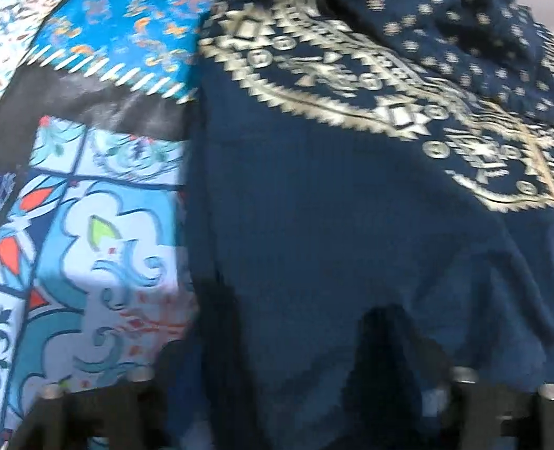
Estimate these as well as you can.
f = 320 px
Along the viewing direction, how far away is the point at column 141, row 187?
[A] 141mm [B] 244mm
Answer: A
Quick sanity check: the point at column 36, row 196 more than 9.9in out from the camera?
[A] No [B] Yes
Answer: A
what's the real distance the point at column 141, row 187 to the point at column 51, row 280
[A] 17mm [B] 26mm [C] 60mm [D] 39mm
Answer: C
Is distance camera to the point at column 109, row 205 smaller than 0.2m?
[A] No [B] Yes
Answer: B
